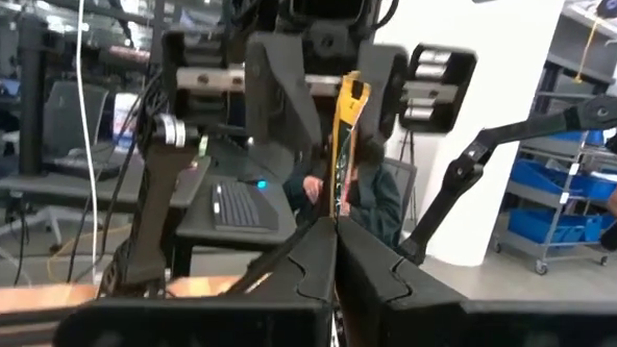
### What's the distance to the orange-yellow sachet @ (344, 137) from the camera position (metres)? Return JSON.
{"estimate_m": 0.118}

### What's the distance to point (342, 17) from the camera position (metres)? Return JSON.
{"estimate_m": 0.211}

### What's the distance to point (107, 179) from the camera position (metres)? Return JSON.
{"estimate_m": 0.929}

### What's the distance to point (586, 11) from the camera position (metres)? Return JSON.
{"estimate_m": 3.603}

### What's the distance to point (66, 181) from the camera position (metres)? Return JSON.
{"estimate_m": 0.878}

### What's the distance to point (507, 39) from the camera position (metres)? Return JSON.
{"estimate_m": 2.731}

